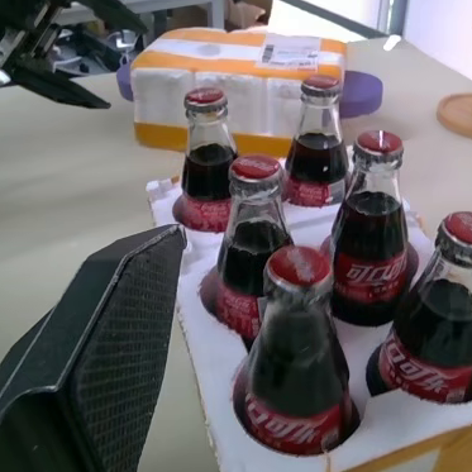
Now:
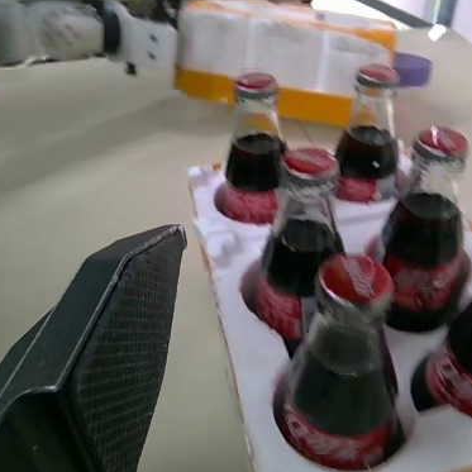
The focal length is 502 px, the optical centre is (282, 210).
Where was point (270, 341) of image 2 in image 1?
[229, 340]
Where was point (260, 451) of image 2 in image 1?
[221, 442]
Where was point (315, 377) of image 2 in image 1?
[268, 362]
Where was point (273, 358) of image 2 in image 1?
[233, 356]
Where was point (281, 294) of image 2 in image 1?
[238, 295]
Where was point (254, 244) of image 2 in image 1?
[213, 251]
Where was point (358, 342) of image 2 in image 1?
[305, 326]
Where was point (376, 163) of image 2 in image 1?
[326, 168]
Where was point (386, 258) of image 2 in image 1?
[337, 256]
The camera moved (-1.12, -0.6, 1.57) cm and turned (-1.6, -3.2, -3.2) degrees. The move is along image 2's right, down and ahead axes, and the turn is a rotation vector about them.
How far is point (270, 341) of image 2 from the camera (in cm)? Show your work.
Match in image 1: (229, 340)
Lens distortion: small
Corrected for the turn = (229, 340) rotated by (1.6, 3.2, 3.2) degrees = (251, 322)
Parallax in x = 251 - 270 = -19 px
Pixels from centre = 251 - 282 = -31 px
Depth = (focal length × move right - pixels from centre × move ahead) / parallax = (502 × (-1.12) - (-31) × 1.57) / (-19) = (-562.24 - (-48.67)) / (-19) = -513.57 / (-19) = 27.0 cm
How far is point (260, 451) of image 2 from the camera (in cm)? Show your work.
Match in image 1: (221, 442)
Lens distortion: small
Corrected for the turn = (221, 442) rotated by (1.6, 3.2, 3.2) degrees = (238, 421)
Parallax in y = 421 - 451 = -30 px
Pixels from centre = 421 - 210 = 211 px
Depth = (focal length × move down - pixels from centre × move ahead) / parallax = (502 × (-0.6) - 211 × 1.57) / (-30) = (-301.2 - 331.27) / (-30) = -632.47 / (-30) = 21.1 cm
